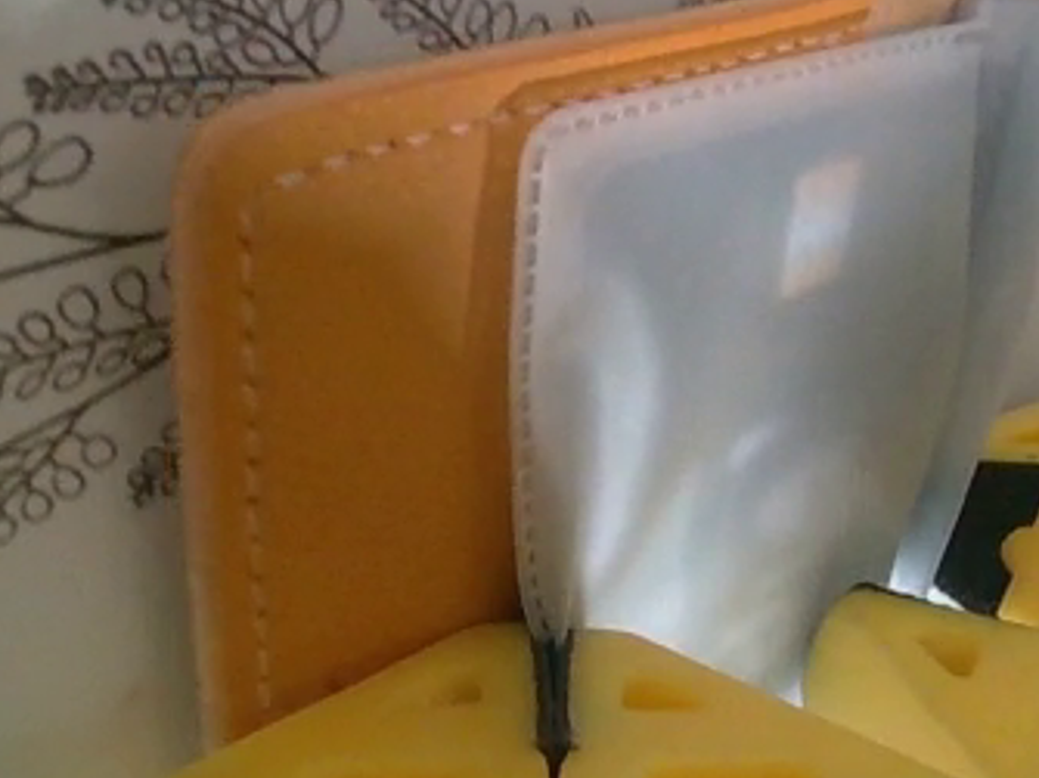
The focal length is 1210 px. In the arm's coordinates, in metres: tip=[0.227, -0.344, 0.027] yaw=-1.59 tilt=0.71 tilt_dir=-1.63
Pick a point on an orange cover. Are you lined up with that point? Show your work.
Orange cover: pixel (348, 404)
Where the gripper would land, going straight down: (458, 610)
Error right in the picture ≈ -0.014 m
Error up in the picture ≈ 0.031 m
Picture right, in the arm's axes = (cos(yaw), sin(yaw)) = (cos(-1.59), sin(-1.59)) = (-0.019, -1.000)
Picture up, in the arm's axes = (-sin(yaw), cos(yaw)) = (1.000, -0.019)
Move = error right × picture right + error up × picture up = -0.014 × (-0.019, -1.000) + 0.031 × (1.000, -0.019) = (0.031, 0.013) m
New position = tip + move = (0.227, -0.344) + (0.031, 0.013) = (0.258, -0.331) m
Length of the move = √(0.031² + 0.013²) = 0.034 m
Lined up (within 0.02 m)? 0.034 ≥ 0.02, so no
